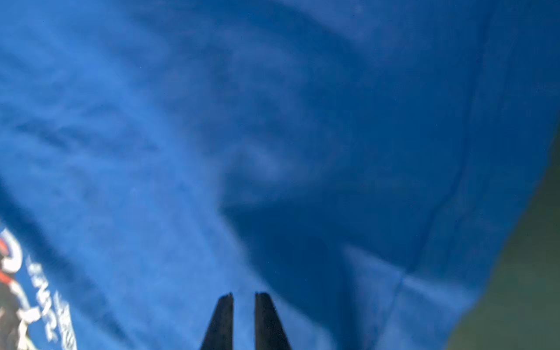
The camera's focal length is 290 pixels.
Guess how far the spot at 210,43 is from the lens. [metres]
Estimated at 0.090m.
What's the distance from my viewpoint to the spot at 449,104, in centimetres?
I'd say 8.4cm.
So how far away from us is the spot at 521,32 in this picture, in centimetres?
Roughly 7.4cm from the viewpoint.
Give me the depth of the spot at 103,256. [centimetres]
It's roughly 13.9cm from the lens.
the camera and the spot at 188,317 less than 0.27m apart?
Yes
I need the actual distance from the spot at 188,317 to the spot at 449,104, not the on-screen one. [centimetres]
12.7cm
